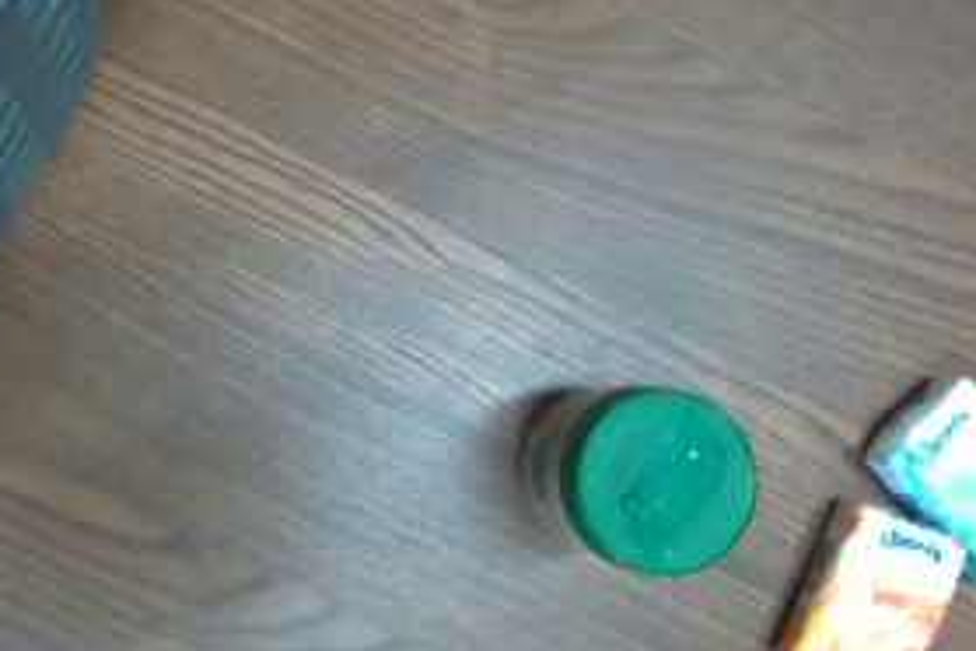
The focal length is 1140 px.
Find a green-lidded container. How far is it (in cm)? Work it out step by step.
Pixel: (634, 453)
Edge pixels: (638, 390), (638, 572)
Apparent size = 572 - 390 = 182 px
Actual size ~ 6.3 cm
Distance from the camera = focal length * actual size / apparent size = 1140 * 6.3 / 182 = 39.5 cm
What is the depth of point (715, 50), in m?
0.50
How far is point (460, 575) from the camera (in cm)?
47.0
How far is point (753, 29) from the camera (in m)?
0.51
